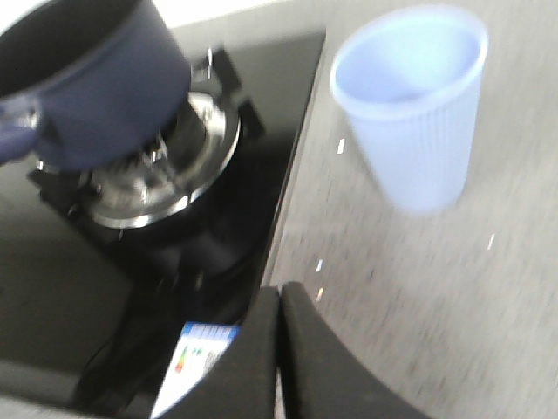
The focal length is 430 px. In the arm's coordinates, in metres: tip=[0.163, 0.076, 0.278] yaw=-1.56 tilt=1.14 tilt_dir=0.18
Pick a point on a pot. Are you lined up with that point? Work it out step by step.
Pot: pixel (88, 78)
Spot straight below the gripper: below the image
Error right in the image ≈ -0.140 m
Error up in the image ≈ 0.210 m
Image right, in the arm's axes = (cos(yaw), sin(yaw)) = (cos(-1.56), sin(-1.56)) = (0.011, -1.000)
Image up, in the arm's axes = (-sin(yaw), cos(yaw)) = (1.000, 0.011)
Move = error right × image right + error up × image up = -0.140 × (0.011, -1.000) + 0.210 × (1.000, 0.011) = (0.208, 0.142) m
Target = tip + move = (0.163, 0.076) + (0.208, 0.142) = (0.371, 0.218) m
Length of the move = √(0.208² + 0.142²) = 0.252 m
Lined up (within 0.02 m)? 0.252 ≥ 0.02, so no
